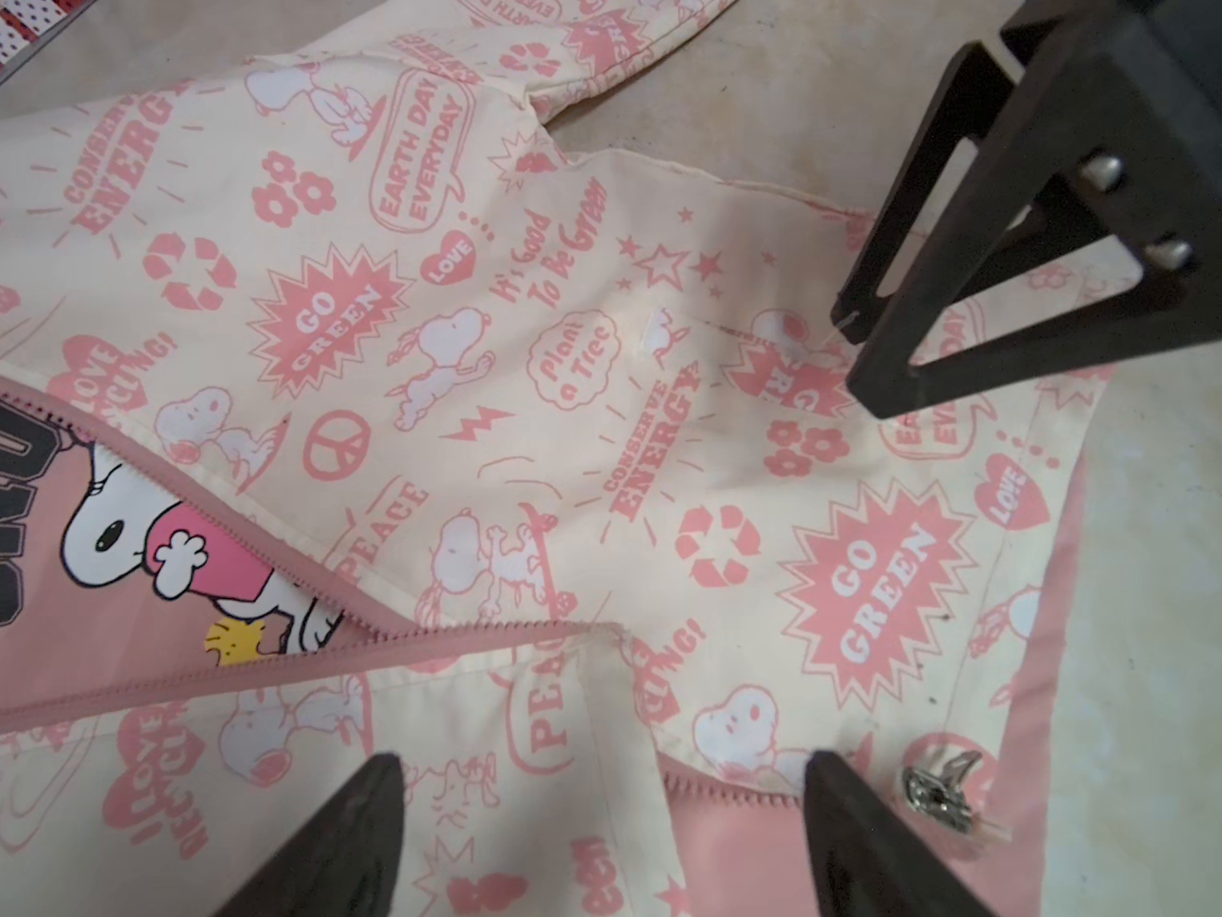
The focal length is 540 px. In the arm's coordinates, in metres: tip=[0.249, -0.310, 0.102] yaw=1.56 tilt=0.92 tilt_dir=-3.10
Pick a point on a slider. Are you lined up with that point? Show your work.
Slider: at (940, 791)
Where the gripper would land if lowered vertically: (616, 770)
Offset right in the picture ≈ 0.096 m
Offset up in the picture ≈ -0.006 m
Picture right, in the arm's axes = (cos(yaw), sin(yaw)) = (cos(1.56), sin(1.56)) = (0.011, 1.000)
Picture up, in the arm's axes = (-sin(yaw), cos(yaw)) = (-1.000, 0.011)
Move = offset right * picture right + offset up * picture up = 0.096 * (0.011, 1.000) + (-0.006) * (-1.000, 0.011) = (0.007, 0.096) m
New position = tip + move = (0.249, -0.310) + (0.007, 0.096) = (0.256, -0.214) m
Distance to move = sqrt(0.007^2 + 0.096^2) = 0.096 m
Lined up (within 0.02 m)? 0.096 >= 0.02, so no
